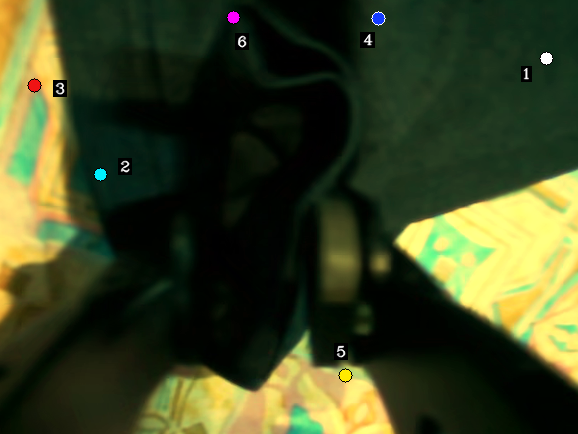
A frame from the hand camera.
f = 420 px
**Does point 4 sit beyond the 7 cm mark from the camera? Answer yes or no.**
yes

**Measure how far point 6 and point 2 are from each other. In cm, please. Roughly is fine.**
5 cm

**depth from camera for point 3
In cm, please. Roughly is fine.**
10 cm

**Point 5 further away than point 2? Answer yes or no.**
yes

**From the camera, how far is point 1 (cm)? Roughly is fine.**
12 cm

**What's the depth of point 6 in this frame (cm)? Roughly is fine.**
10 cm

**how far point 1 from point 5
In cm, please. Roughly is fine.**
11 cm

